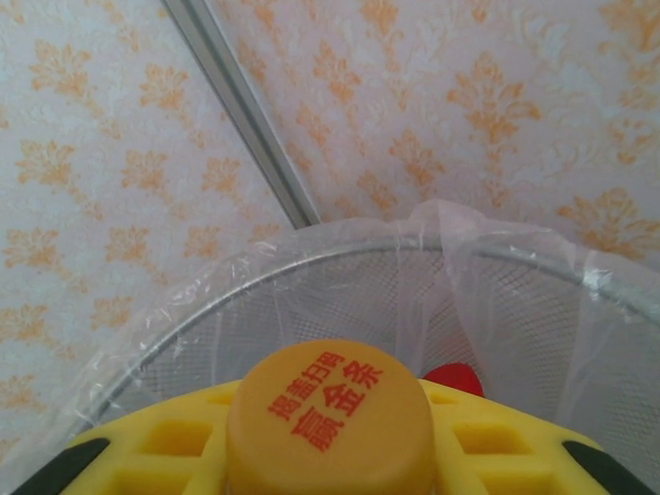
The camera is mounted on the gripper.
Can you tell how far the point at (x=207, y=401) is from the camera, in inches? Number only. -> 3.0
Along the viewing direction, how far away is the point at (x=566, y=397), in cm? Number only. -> 17.6
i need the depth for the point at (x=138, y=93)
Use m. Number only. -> 0.433
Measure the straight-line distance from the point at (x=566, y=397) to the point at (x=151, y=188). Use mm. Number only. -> 464
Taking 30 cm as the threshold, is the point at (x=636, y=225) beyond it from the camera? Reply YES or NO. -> NO.
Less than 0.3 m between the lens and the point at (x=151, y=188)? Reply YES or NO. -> NO.
